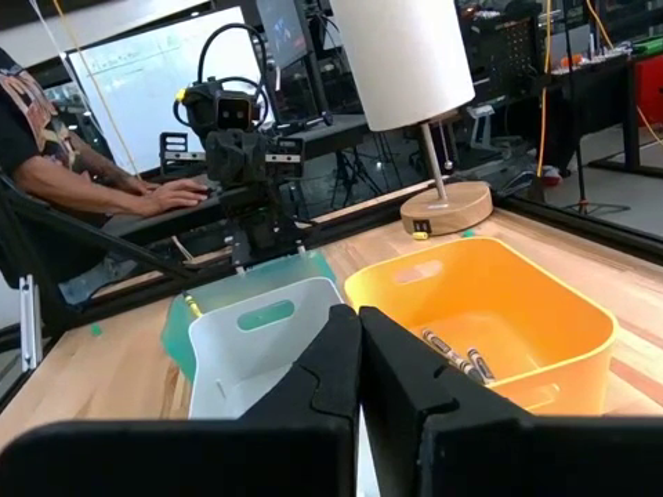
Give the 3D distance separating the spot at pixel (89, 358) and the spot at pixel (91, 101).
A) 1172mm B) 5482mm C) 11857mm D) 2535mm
D) 2535mm
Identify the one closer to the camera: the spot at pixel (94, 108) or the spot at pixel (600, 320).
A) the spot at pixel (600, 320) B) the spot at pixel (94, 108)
A) the spot at pixel (600, 320)
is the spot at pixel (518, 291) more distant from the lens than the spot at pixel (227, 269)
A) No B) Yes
A) No
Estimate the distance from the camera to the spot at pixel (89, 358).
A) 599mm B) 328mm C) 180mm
A) 599mm
